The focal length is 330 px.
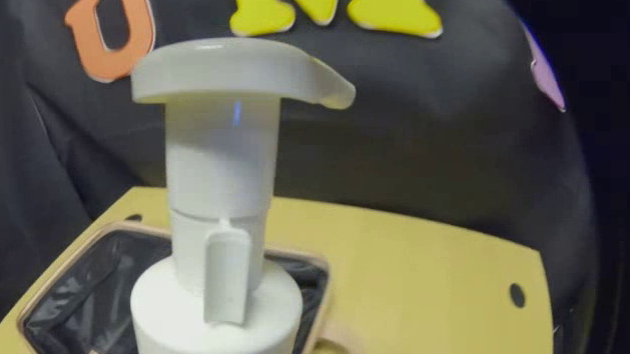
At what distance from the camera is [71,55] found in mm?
558

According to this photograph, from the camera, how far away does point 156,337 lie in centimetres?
5.7

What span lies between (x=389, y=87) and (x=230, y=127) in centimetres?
61.7

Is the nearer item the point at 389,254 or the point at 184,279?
the point at 184,279

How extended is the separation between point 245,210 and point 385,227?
581mm

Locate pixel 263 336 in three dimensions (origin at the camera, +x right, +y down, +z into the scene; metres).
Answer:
(-0.010, 0.040, 0.065)

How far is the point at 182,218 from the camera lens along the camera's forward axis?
0.213 feet

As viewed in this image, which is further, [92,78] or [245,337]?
[92,78]

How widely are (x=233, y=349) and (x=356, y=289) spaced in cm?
44.5

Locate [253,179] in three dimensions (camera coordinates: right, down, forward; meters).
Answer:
(-0.012, 0.001, 0.066)

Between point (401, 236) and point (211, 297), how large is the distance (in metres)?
0.568

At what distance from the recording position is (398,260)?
21.00 inches

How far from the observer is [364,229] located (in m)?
0.615

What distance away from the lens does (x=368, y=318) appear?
0.419m

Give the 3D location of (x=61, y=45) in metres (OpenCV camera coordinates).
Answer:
(-0.494, -0.403, 0.536)

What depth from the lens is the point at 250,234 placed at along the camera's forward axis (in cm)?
6.7

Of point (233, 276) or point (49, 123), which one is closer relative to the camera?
point (233, 276)

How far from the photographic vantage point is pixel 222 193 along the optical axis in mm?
63

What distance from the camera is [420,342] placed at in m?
0.379

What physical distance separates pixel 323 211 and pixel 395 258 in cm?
19.6

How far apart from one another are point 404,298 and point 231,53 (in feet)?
1.574
